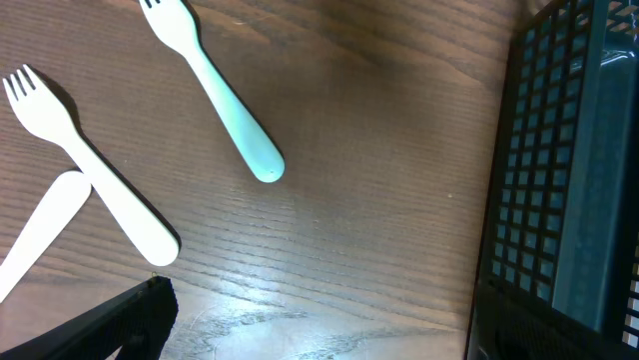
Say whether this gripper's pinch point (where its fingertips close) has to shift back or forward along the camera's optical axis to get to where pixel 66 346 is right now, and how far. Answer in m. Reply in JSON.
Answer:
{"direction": "back", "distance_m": 0.036}

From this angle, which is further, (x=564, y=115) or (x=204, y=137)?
(x=204, y=137)

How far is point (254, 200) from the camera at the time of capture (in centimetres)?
22.6

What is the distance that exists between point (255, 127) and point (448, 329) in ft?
0.669

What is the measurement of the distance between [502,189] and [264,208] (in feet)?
0.549

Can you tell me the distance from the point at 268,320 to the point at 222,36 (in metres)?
0.201

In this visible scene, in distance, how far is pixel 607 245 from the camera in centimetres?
24.3

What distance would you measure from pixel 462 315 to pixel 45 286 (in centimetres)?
29.2

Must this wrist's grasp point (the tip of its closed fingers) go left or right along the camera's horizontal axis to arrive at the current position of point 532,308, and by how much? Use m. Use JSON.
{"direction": "right", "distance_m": 0.047}

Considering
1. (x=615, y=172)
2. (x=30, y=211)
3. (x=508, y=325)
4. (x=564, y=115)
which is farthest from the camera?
(x=615, y=172)

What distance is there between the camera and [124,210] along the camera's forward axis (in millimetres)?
215

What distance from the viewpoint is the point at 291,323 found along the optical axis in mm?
229

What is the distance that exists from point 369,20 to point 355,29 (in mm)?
12

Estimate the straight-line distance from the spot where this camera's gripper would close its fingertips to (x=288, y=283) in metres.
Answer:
0.141

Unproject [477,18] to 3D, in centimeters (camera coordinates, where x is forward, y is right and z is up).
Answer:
(24.0, 11.6, 12.1)

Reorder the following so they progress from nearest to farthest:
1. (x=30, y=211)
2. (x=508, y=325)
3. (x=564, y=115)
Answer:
(x=508, y=325) < (x=564, y=115) < (x=30, y=211)

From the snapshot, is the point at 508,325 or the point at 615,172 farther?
the point at 615,172

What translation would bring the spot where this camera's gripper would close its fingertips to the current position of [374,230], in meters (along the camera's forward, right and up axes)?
(0.139, 0.039, -0.002)

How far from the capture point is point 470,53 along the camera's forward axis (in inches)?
9.47

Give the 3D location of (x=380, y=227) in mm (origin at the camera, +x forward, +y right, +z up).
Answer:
(235, 42, -34)

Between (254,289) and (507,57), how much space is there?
253mm

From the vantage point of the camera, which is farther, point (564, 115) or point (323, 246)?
point (323, 246)

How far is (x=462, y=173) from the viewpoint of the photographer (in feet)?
0.789

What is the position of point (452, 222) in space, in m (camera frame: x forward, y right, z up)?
(0.240, 0.097, -0.031)

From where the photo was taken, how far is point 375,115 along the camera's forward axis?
0.234 m

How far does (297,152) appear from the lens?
229mm

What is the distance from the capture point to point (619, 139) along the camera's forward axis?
0.242 m
